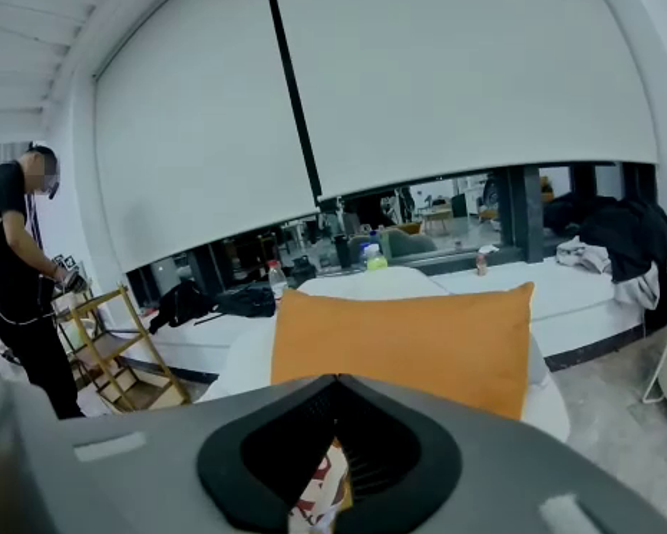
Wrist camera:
Prompt: Of the two, the spot at pixel column 413, row 355 and the spot at pixel column 366, row 237, which one is farther back?
Response: The spot at pixel column 366, row 237

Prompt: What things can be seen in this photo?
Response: There is a person in dark clothes, a wooden frame, an orange pillow on a white seat, several bottles, dark and light clothes, and large window blinds.

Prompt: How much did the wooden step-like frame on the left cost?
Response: I can't tell its price from the photo.

Prompt: how much further is the cushion near column 399, row 345 than the spot at pixel column 459, row 365 from the cam
Roughly is fine.
Response: 2 inches

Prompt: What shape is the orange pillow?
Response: Roughly rectangular

